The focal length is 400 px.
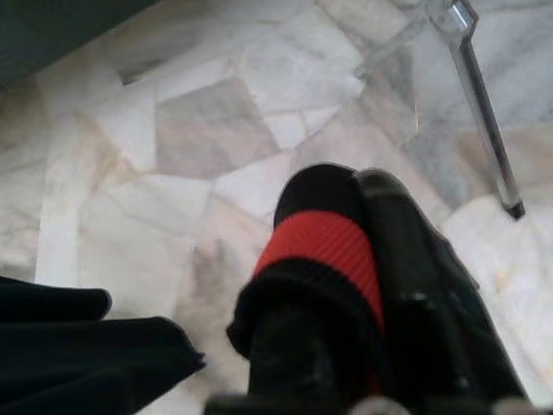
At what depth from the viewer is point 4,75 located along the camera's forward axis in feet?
2.735

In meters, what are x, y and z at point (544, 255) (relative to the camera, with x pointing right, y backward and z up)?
(0.461, -0.662, -0.083)

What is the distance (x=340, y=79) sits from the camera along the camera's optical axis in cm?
89.4

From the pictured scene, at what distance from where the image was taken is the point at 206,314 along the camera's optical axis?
0.792 meters

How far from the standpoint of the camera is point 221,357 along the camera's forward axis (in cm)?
75.6

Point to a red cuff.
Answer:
(319, 256)

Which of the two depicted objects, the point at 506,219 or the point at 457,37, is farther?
the point at 506,219

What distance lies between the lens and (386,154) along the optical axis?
80.3cm

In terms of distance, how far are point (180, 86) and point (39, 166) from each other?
42.3cm

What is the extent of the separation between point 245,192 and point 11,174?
663mm

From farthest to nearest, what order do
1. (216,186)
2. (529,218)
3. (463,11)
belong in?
(216,186) > (529,218) > (463,11)

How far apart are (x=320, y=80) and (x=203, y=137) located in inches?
11.96

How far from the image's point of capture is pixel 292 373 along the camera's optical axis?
0.070 metres

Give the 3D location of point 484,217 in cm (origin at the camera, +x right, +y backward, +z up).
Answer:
(38.1, -70.8, -1.9)

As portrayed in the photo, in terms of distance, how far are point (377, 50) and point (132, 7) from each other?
532 millimetres

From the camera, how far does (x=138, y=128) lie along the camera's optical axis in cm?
99.6

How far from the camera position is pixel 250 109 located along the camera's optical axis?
0.931 meters

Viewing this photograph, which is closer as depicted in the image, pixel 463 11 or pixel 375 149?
pixel 463 11
